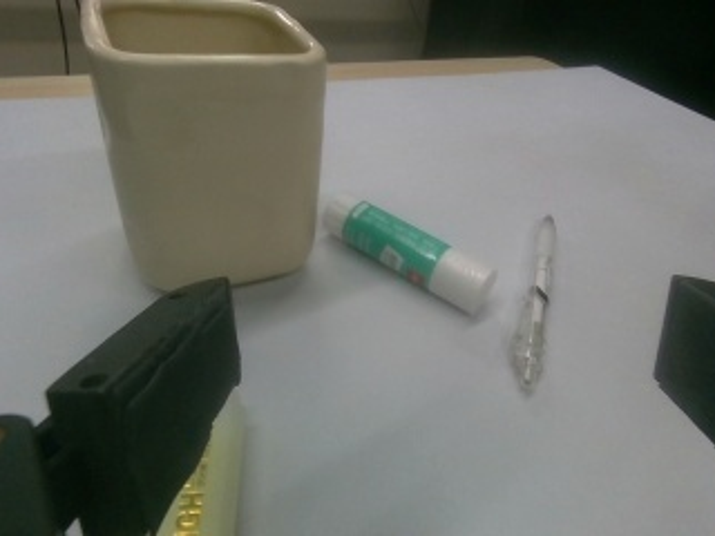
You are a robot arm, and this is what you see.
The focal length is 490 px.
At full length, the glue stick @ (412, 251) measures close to 9.7 centimetres.
